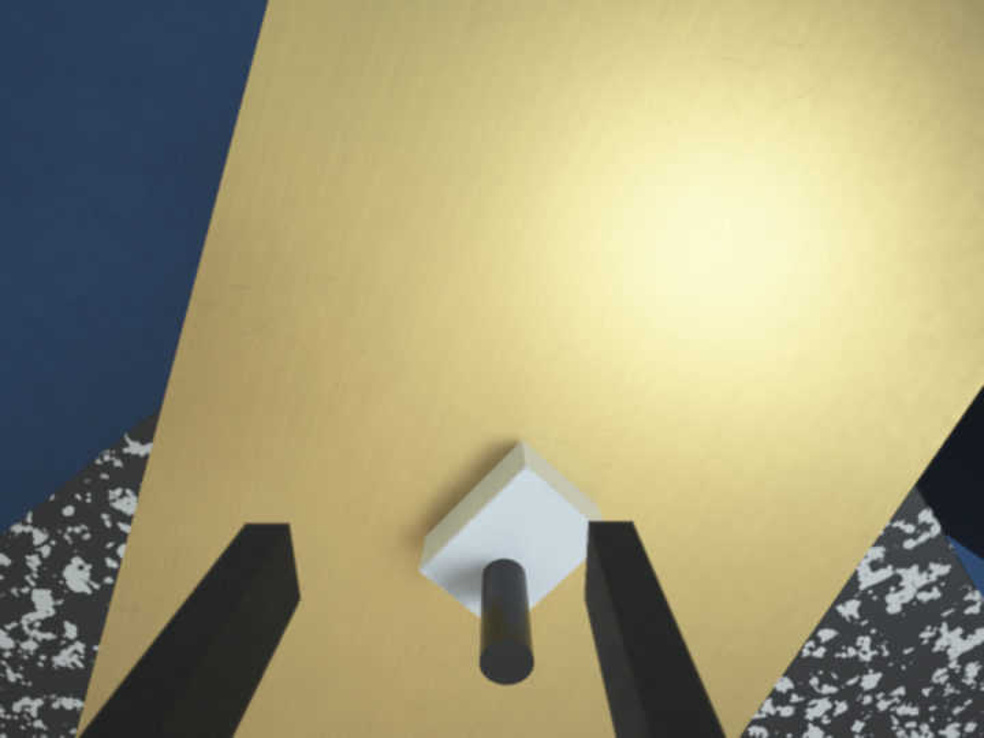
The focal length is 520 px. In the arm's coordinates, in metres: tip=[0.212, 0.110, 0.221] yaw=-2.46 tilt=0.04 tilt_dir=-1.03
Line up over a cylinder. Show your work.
Cylinder: pixel (504, 623)
Going straight down, the gripper lands at: (475, 332)
Error right in the image ~ 0.013 m
Error up in the image ~ -0.114 m
Image right, in the arm's axes = (cos(yaw), sin(yaw)) = (cos(-2.46), sin(-2.46)) = (-0.777, -0.630)
Image up, in the arm's axes = (-sin(yaw), cos(yaw)) = (0.630, -0.777)
Move = error right * image right + error up * image up = 0.013 * (-0.777, -0.630) + (-0.114) * (0.630, -0.777) = (-0.082, 0.080) m
Target = tip + move = (0.212, 0.110) + (-0.082, 0.080) = (0.130, 0.190) m
Length of the move = sqrt((-0.082)**2 + 0.080**2) = 0.115 m
Lined up already (within 0.02 m)? 0.115 >= 0.02, so no
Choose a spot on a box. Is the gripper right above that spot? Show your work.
Box: pixel (513, 528)
Going straight down, the gripper lands at: (475, 332)
Error right in the image ~ 0.019 m
Error up in the image ~ -0.096 m
Image right, in the arm's axes = (cos(yaw), sin(yaw)) = (cos(-2.46), sin(-2.46)) = (-0.777, -0.630)
Image up, in the arm's axes = (-sin(yaw), cos(yaw)) = (0.630, -0.777)
Move = error right * image right + error up * image up = 0.019 * (-0.777, -0.630) + (-0.096) * (0.630, -0.777) = (-0.075, 0.063) m
Target = tip + move = (0.212, 0.110) + (-0.075, 0.063) = (0.137, 0.173) m
Length of the move = sqrt((-0.075)**2 + 0.063**2) = 0.098 m
Lined up (within 0.02 m)? 0.098 >= 0.02, so no
